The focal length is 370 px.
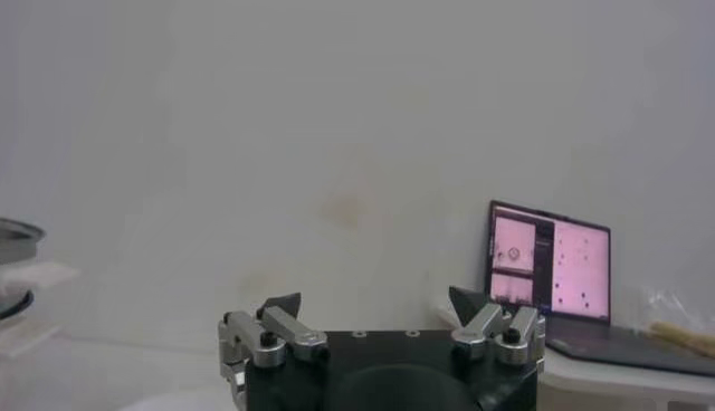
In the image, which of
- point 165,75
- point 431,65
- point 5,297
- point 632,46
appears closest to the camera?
point 5,297

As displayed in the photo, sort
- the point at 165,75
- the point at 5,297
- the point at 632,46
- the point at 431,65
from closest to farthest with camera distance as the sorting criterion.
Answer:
the point at 5,297 < the point at 165,75 < the point at 431,65 < the point at 632,46

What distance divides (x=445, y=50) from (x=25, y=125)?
0.86 m

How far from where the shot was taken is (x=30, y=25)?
66.7 cm

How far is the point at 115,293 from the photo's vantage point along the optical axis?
672 millimetres

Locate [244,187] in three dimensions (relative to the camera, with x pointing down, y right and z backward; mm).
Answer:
(-50, -232, -734)

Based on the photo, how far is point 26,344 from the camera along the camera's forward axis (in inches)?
13.20

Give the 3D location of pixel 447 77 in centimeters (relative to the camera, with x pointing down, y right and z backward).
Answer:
(-31.4, 20.3, -85.6)

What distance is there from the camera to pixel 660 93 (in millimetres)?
1031

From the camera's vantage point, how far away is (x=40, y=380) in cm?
50.8

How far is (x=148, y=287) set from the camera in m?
0.69

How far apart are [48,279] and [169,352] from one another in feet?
1.28

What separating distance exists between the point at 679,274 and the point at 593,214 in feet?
1.10

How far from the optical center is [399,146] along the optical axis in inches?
32.30

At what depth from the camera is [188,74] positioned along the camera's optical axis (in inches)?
28.19

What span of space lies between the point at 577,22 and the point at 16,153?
1.29m

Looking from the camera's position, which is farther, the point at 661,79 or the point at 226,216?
the point at 661,79

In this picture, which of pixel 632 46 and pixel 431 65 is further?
pixel 632 46

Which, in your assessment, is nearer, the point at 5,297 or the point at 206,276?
the point at 5,297

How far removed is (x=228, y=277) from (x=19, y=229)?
345 millimetres

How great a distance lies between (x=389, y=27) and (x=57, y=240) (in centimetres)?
78.5

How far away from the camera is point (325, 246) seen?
0.77 meters

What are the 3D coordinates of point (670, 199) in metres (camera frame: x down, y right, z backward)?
(-0.037, 0.883, -1.035)
